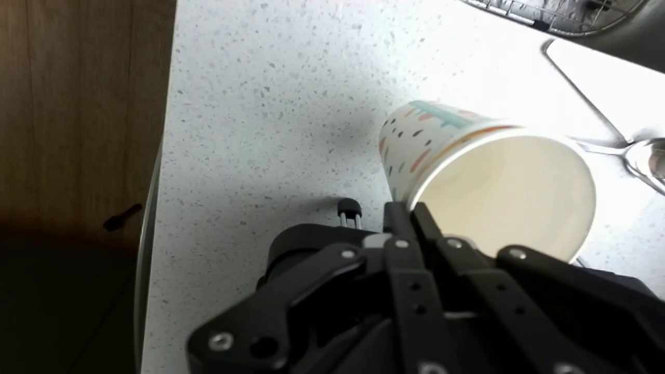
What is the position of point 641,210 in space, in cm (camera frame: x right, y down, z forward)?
(27.4, 2.0, 34.2)

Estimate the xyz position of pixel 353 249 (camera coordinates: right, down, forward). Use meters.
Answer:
(0.006, 0.020, 0.123)

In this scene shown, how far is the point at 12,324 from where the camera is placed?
1.040 meters

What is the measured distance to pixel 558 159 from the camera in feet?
0.578

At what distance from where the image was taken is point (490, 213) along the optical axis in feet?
0.698

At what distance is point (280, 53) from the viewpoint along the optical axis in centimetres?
26.9

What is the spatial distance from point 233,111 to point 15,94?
1.334m

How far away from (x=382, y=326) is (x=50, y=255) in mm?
1584

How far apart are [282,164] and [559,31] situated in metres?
0.407

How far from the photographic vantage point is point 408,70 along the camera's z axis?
278mm

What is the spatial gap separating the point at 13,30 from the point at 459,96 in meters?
1.399

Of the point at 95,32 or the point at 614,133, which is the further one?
the point at 95,32

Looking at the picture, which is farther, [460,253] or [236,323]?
[460,253]

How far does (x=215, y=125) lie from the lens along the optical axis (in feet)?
0.956

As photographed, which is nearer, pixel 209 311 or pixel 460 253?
pixel 460 253

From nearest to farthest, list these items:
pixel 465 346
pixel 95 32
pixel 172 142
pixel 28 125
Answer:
1. pixel 465 346
2. pixel 172 142
3. pixel 95 32
4. pixel 28 125

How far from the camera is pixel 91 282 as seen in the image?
125.6 cm

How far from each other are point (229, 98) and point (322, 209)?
0.117 m

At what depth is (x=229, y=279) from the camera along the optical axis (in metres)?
0.358

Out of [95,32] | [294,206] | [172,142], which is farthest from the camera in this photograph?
[95,32]

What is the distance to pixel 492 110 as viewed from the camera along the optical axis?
0.966 ft

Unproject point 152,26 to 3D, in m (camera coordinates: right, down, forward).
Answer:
(-0.545, -0.481, 1.134)

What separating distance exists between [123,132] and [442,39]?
127.2cm
